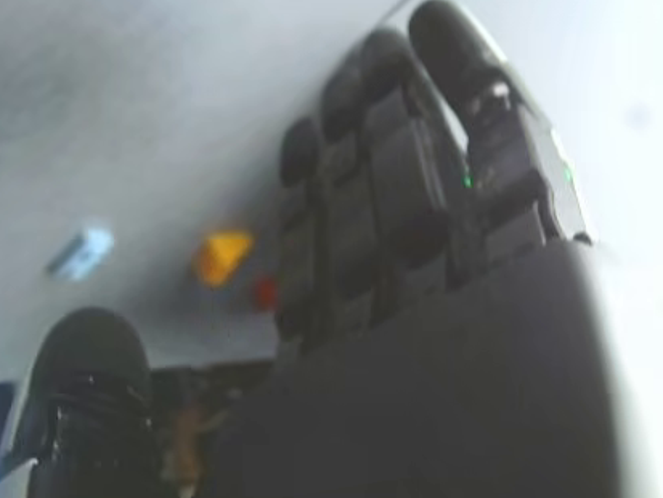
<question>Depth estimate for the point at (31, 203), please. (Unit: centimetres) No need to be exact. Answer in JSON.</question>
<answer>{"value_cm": 26}</answer>
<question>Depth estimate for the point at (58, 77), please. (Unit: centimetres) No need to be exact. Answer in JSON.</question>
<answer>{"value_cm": 21}</answer>
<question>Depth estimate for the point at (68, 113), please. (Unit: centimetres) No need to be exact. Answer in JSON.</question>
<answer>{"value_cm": 22}</answer>
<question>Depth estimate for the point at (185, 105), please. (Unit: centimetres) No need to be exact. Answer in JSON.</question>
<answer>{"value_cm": 25}</answer>
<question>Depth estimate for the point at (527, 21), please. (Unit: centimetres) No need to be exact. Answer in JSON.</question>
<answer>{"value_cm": 24}</answer>
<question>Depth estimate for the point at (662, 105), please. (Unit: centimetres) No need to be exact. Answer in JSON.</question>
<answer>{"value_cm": 21}</answer>
